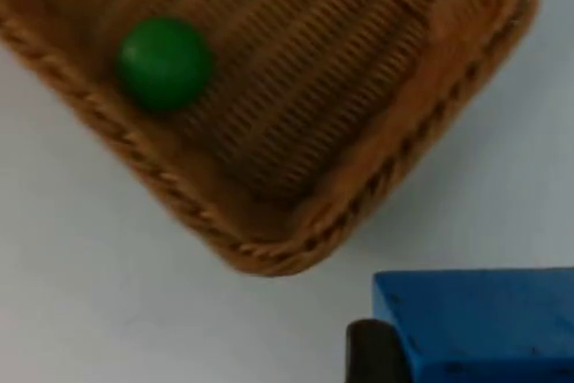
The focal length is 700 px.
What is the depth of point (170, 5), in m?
0.366
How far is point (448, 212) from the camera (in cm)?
35.5
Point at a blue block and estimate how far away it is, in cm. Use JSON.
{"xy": [520, 346], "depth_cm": 11.3}
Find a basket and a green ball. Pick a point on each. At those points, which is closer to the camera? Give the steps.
Basket: at (287, 250), depth ≈ 28.5 cm
Green ball: at (164, 62), depth ≈ 32.0 cm
Comparison: 28.5 < 32.0
Closer to the camera: basket
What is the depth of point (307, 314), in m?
0.341
